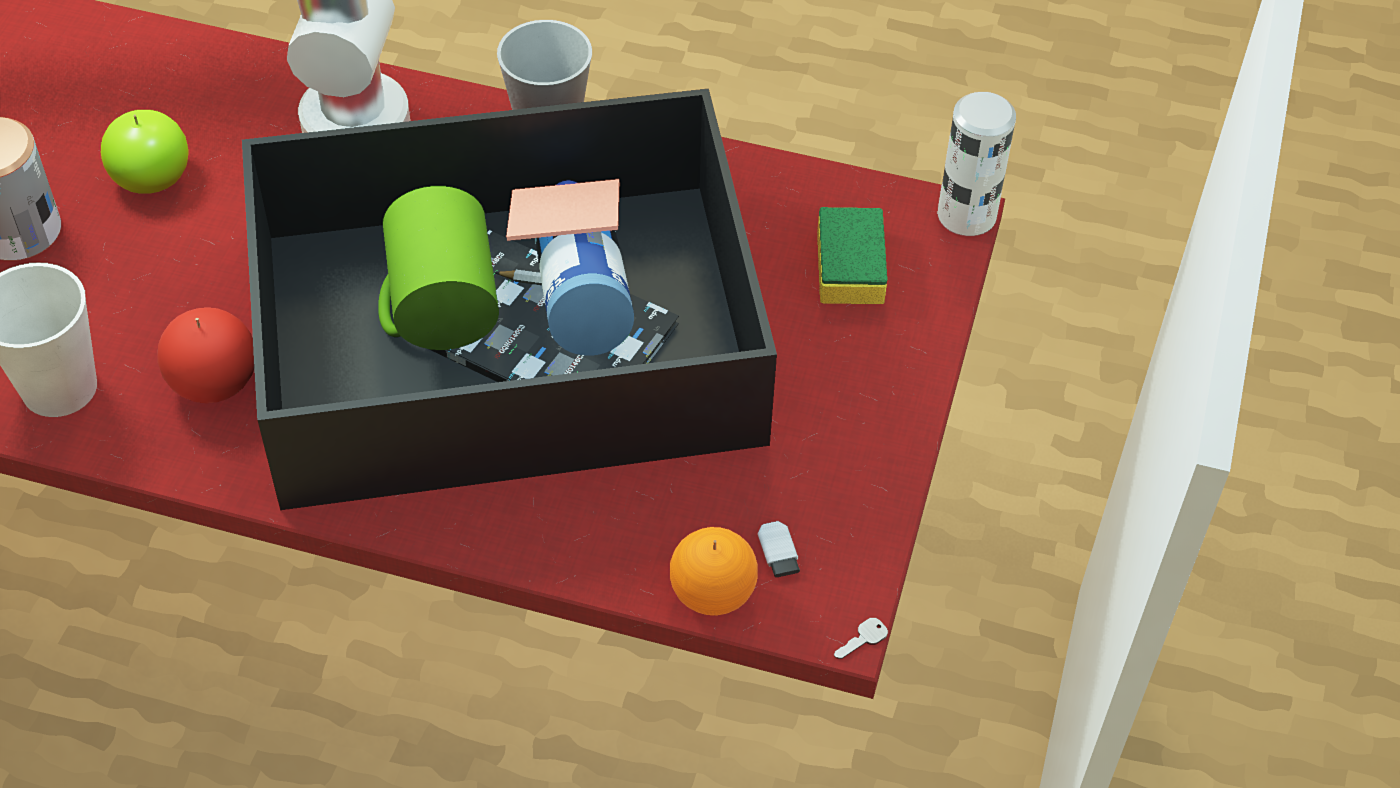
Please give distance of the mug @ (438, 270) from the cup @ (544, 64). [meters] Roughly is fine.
0.3 m
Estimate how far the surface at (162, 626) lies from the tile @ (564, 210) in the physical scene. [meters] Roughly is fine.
0.9 m
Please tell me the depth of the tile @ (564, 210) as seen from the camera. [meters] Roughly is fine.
1.7 m
